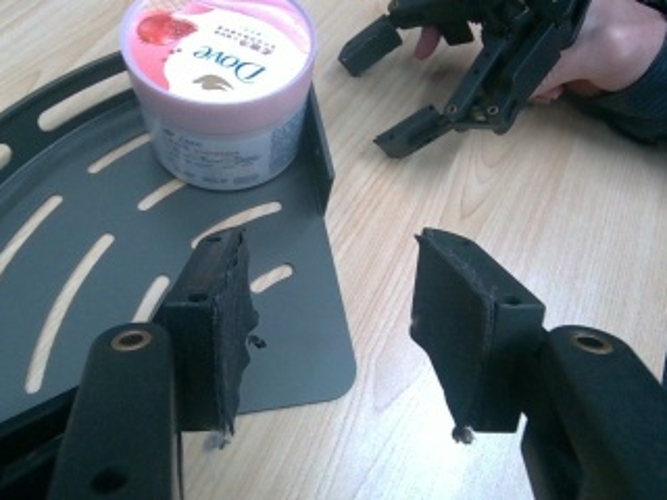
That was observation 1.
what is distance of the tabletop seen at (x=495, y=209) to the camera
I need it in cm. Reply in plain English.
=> Maybe 28.8 centimeters.
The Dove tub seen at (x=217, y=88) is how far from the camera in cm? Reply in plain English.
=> Depth: 20.2 centimeters.
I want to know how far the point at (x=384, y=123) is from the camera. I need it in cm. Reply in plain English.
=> It's roughly 30.7 centimeters from the lens.
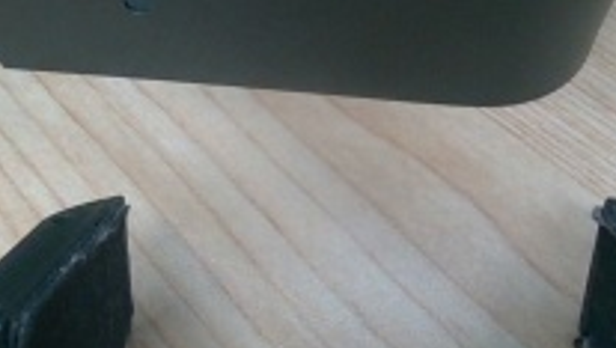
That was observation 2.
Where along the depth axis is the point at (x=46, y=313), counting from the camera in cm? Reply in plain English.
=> The point at (x=46, y=313) sits about 6.1 centimeters away.
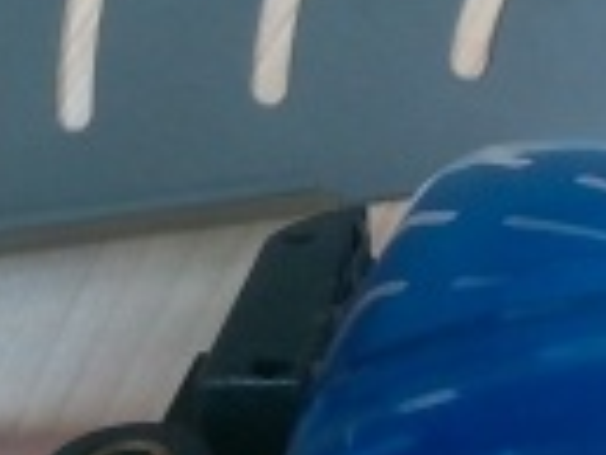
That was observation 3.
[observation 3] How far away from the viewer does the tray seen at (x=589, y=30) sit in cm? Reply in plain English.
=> Close to 20.4 centimeters.
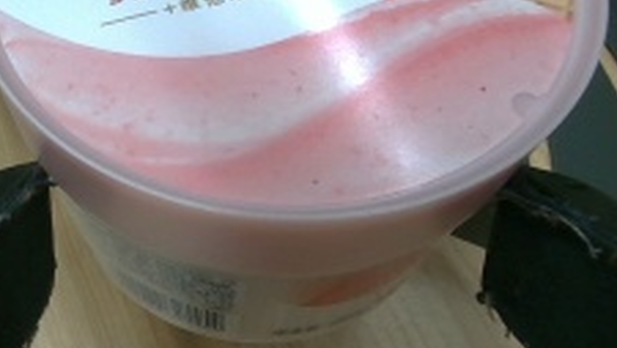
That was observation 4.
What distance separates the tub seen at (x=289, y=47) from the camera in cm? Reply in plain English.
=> 7.4 centimeters, roughly.
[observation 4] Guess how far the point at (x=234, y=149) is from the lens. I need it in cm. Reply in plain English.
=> The depth is 6.7 centimeters.
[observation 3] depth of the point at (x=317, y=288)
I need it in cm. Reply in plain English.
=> 10.5 centimeters or so.
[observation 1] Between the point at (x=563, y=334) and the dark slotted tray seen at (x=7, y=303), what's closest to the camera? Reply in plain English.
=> Pretty sure it's the point at (x=563, y=334).
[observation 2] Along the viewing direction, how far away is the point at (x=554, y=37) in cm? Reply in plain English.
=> About 11.5 centimeters from the camera.
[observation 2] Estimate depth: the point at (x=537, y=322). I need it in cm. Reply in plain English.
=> It's roughly 10.4 centimeters from the lens.
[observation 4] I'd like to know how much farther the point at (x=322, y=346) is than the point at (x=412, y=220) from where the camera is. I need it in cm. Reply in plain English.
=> 10.4 centimeters.
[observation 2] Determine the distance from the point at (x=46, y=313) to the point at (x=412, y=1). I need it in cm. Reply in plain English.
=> Close to 7.5 centimeters.
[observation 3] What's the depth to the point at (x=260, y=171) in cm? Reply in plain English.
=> Estimated at 21.3 centimeters.
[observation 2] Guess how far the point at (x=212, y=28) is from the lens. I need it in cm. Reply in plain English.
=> Estimated at 11.6 centimeters.
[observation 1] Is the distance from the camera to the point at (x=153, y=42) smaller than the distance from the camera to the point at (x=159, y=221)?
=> Yep
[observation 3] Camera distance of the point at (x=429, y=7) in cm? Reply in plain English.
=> It's roughly 21.0 centimeters from the lens.
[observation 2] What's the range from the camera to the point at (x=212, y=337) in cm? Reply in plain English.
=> It's about 10.2 centimeters away.
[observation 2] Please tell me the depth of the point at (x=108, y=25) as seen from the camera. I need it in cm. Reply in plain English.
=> The depth is 11.8 centimeters.
